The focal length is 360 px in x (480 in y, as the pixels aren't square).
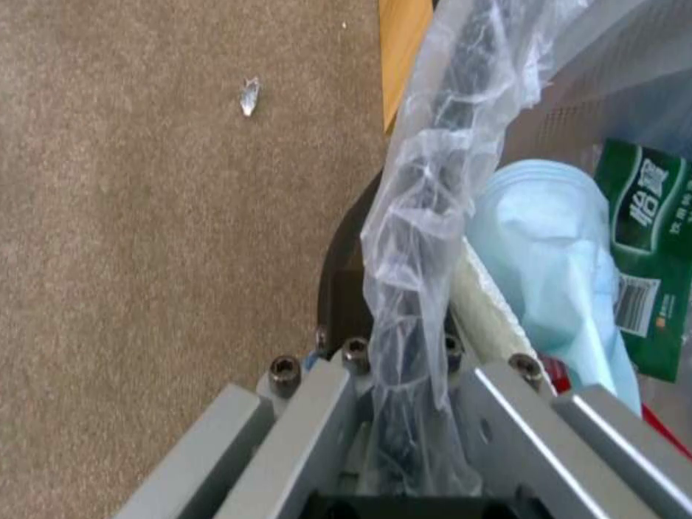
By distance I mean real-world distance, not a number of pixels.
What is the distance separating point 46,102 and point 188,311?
0.711 feet

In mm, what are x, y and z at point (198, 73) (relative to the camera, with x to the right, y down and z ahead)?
(-166, -157, 401)

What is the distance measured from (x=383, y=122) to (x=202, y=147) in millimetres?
213

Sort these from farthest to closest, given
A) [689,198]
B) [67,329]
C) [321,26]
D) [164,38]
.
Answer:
[321,26] → [164,38] → [67,329] → [689,198]

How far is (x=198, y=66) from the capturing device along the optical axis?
15.86 inches

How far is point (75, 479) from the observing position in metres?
0.297

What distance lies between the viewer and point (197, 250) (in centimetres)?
36.0

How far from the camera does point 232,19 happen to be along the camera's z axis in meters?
0.428

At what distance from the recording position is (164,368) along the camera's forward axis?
33.1 cm

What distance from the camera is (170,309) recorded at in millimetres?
343

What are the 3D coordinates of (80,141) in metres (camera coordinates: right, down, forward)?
(-0.268, -0.089, 0.356)

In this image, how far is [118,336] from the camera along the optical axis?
0.328 m

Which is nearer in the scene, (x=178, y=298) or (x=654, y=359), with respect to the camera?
(x=654, y=359)

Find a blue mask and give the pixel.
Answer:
[552, 246]

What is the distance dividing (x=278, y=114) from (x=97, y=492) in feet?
1.067

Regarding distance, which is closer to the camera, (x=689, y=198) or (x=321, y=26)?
(x=689, y=198)

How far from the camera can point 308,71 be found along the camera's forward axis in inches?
17.10

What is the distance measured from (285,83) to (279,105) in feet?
0.079
